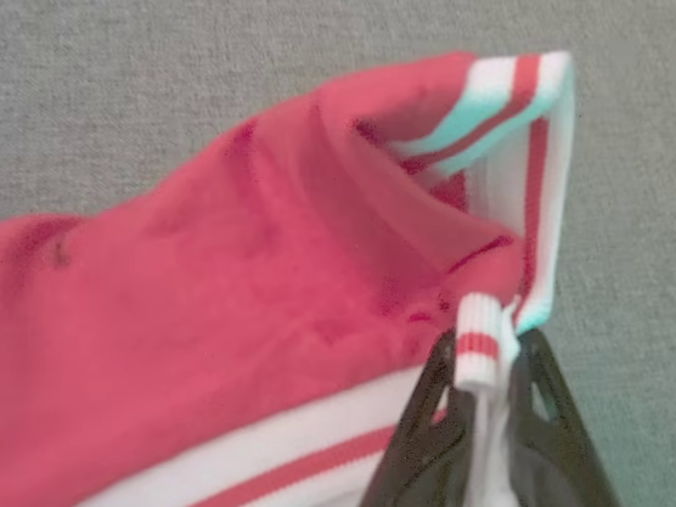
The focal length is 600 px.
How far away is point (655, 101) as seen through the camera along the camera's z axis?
0.641 feet

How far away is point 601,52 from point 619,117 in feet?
0.095

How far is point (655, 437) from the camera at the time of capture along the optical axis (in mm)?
146

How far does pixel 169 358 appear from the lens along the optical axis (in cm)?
14.1

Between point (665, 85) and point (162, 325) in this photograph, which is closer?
point (162, 325)

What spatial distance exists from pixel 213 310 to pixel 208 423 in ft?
0.082

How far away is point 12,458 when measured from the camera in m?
0.136

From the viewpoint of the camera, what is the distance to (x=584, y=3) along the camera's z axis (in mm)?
216

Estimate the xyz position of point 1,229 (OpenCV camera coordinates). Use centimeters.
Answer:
(-7.5, -0.5, 15.8)

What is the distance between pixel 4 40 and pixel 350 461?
0.158 metres

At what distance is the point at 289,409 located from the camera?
132 mm

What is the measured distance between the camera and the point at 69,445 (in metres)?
0.136

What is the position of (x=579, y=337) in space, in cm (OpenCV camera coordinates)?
(6.6, 2.3, 15.7)

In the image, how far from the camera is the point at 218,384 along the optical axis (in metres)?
0.136

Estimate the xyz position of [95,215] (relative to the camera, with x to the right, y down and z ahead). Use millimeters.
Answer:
(-60, -9, 172)

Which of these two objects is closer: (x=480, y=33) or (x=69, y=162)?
(x=69, y=162)

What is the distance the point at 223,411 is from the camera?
0.439ft

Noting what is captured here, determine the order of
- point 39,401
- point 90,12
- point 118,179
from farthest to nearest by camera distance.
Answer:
point 90,12 → point 118,179 → point 39,401

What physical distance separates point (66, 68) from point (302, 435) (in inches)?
5.10

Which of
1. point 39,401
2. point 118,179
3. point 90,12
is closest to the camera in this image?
point 39,401

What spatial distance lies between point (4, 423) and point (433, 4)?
17.4cm

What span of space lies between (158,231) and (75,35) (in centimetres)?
8.0

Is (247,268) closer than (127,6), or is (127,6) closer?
(247,268)
